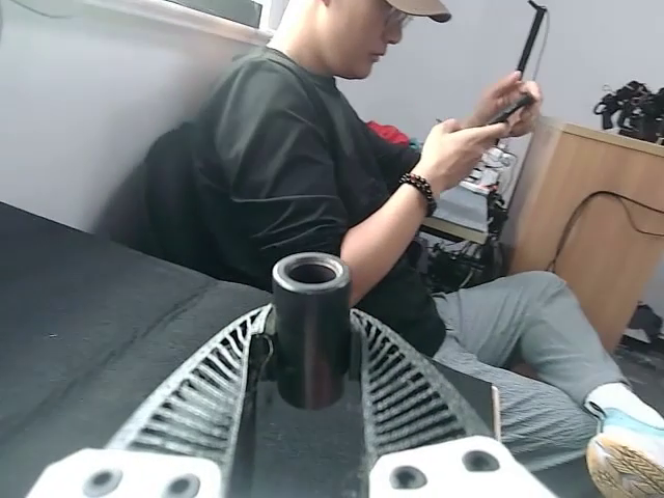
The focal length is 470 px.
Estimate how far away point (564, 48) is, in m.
1.869
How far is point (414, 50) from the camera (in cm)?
203.2
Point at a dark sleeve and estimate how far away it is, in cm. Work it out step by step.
Pixel: (312, 347)
Edge pixels: (311, 252), (311, 409)
Size in pixels = 409 - 252 = 157 px
True size: about 4.2 cm
Distance = focal length * true size / size in pixels = 470 * 4.2 / 157 = 12.6 cm
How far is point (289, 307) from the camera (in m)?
0.116
